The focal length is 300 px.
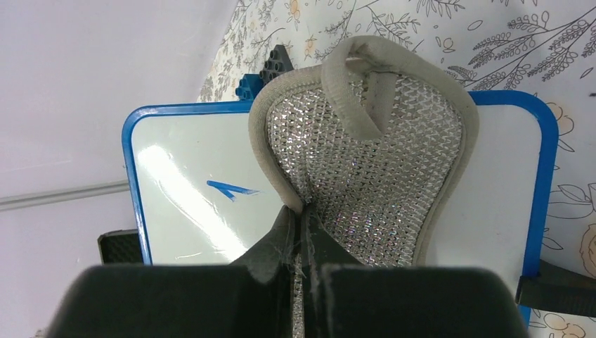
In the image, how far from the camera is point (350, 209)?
0.14 m

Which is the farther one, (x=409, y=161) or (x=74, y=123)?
(x=74, y=123)

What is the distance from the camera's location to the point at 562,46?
13.8cm

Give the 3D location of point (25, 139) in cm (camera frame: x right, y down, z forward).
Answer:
(-53.0, -6.4, 57.8)

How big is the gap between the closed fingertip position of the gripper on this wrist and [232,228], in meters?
0.04

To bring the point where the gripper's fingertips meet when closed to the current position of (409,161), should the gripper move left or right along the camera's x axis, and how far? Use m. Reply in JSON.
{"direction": "right", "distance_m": 0.046}

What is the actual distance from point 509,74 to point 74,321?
0.19m

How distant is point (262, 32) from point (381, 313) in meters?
0.37

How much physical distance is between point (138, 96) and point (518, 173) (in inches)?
23.89

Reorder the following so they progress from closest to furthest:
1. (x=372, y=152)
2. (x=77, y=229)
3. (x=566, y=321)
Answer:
(x=372, y=152)
(x=566, y=321)
(x=77, y=229)

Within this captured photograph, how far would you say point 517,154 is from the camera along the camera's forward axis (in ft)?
0.42

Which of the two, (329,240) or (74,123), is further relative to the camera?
(74,123)

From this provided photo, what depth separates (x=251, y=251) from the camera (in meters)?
0.09

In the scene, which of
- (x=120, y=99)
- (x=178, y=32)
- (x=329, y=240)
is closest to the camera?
(x=329, y=240)

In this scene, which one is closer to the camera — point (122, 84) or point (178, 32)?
point (178, 32)

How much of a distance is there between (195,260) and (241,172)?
0.07 meters

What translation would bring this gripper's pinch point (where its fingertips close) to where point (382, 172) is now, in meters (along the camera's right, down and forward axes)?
(0.036, -0.018, -0.020)

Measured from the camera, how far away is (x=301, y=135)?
4.83 inches

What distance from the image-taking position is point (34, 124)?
54.3 centimetres

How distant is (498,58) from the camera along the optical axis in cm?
15.9

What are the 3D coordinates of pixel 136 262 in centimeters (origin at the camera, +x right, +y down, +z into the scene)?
(-44.6, 24.3, 81.9)

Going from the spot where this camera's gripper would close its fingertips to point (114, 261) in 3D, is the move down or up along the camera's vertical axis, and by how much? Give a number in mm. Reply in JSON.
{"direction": "down", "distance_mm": 222}

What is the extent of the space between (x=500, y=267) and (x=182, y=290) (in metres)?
0.16

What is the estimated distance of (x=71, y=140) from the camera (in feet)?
2.08

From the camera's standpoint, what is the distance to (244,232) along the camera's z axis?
0.17 metres

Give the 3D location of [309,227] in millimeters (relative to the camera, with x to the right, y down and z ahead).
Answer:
(3, 20, 109)

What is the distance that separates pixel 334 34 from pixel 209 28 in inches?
11.08
